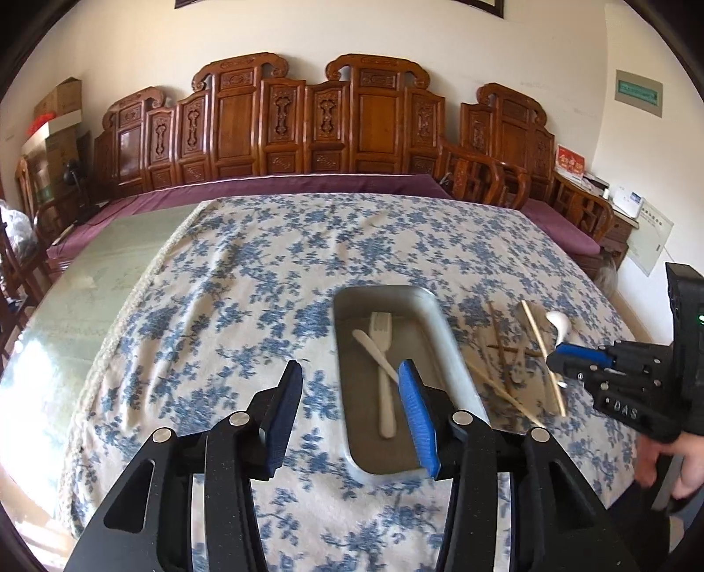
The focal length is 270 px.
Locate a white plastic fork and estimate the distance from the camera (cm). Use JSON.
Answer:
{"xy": [382, 330], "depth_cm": 31.7}

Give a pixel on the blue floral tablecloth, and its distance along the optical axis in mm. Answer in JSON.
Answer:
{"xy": [264, 273], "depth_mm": 407}

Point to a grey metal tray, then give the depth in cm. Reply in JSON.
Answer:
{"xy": [434, 308], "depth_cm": 30.7}

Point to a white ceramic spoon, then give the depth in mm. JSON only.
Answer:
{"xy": [560, 323], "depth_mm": 331}

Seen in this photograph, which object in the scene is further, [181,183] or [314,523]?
[181,183]

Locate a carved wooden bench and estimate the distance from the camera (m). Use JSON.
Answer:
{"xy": [308, 123], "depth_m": 1.087}

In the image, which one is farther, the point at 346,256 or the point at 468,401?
the point at 346,256

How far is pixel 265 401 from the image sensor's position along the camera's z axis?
0.090 meters

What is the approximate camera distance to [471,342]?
328 mm

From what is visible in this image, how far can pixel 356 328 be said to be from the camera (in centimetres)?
32.9

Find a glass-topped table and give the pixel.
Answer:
(88,281)

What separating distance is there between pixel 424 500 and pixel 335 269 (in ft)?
1.116

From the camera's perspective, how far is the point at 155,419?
215 mm

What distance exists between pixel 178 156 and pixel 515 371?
1602 millimetres

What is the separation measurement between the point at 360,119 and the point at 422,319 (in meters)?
1.174

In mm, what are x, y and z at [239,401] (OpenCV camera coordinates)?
(-117, 107, 251)

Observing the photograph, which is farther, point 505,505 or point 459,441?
point 505,505

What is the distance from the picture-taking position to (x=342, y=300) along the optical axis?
0.311 metres

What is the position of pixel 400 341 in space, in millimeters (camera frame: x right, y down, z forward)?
(59, 51, 321)

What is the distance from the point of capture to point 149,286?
372 mm

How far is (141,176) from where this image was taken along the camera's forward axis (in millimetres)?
1069

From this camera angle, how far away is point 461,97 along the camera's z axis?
106.5 cm

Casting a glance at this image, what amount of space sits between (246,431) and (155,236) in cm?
63.3
